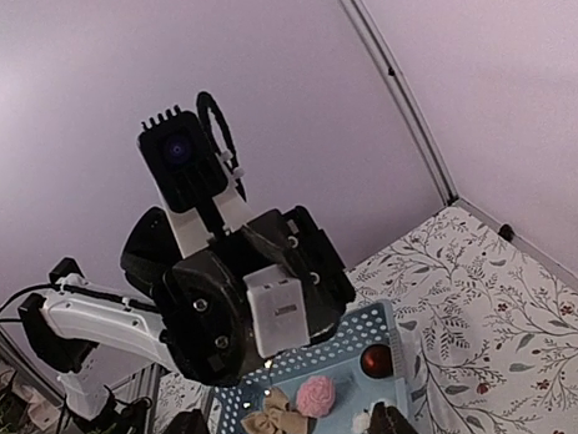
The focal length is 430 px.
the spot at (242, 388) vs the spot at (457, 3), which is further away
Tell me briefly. Looks like the spot at (242, 388).
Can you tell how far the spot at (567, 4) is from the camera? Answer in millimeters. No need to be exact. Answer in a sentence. That's 270 mm.
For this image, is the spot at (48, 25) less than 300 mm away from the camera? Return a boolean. false
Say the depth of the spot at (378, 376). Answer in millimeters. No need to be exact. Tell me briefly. Around 530 mm.
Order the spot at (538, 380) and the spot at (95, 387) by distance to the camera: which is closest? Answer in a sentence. The spot at (538, 380) is nearer the lens.
